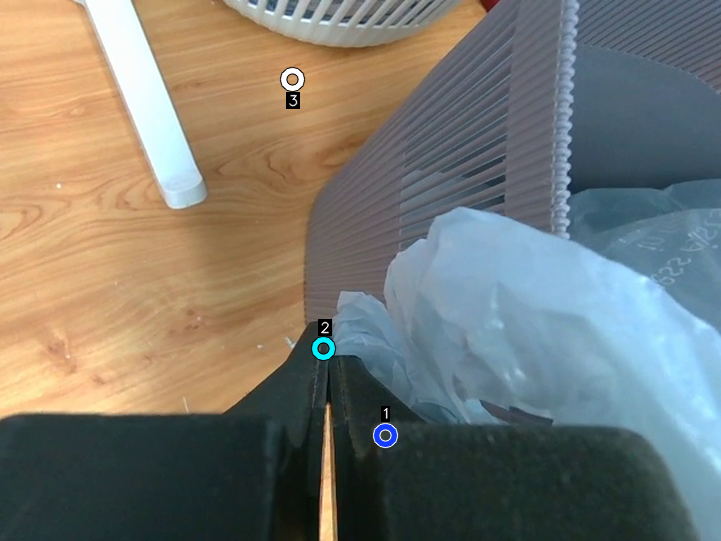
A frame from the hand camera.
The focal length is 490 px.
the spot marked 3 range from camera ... 39 centimetres
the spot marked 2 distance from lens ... 12 centimetres
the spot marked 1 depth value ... 3 centimetres
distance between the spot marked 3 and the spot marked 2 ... 33 centimetres
